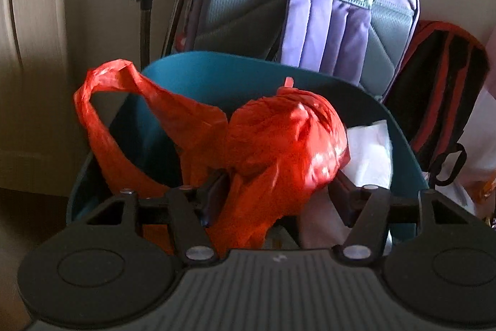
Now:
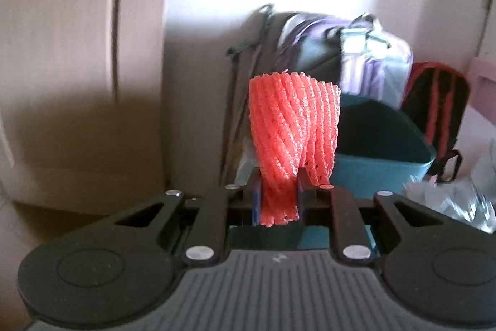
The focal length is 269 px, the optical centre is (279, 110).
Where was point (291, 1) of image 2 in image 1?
out of view
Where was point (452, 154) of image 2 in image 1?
[454, 149]
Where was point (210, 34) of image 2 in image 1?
out of view
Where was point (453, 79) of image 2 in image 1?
[469, 50]
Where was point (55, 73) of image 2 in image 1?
out of view
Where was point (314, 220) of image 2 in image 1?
on the gripper
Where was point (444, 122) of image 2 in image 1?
[450, 109]
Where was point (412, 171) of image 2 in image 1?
hidden
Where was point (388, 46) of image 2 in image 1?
out of view
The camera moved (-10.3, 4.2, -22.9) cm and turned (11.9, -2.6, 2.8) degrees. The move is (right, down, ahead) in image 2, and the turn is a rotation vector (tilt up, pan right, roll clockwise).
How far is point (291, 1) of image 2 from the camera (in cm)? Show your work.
Same point in image 1: out of view, so can't triangulate
Depth by eye ≈ 66.5 cm
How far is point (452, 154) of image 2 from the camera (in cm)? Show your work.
Same point in image 1: (454, 149)
Lens distortion: too large to triangulate
Depth by eye ≈ 72.8 cm
